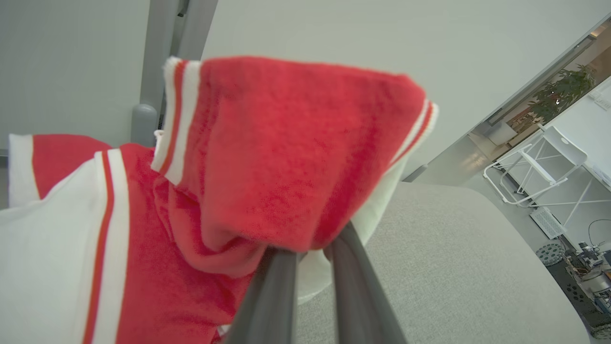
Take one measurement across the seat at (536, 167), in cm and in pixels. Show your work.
True size ≈ 40.7 cm
Endpoints: (520, 147), (553, 187)
Size in the image = √((553 − 520)² + (187 − 147)²) = 52 px
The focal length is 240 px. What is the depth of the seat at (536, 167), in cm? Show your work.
Depth = focal length × true size / size in the image = 240 × 40.7 / 52 = 187.8 cm
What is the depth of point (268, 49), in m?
0.395
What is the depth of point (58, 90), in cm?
34.5
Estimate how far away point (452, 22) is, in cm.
44.8
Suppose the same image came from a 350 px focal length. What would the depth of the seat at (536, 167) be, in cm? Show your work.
Depth = focal length × true size / size in the image = 350 × 40.7 / 52 = 273.9 cm
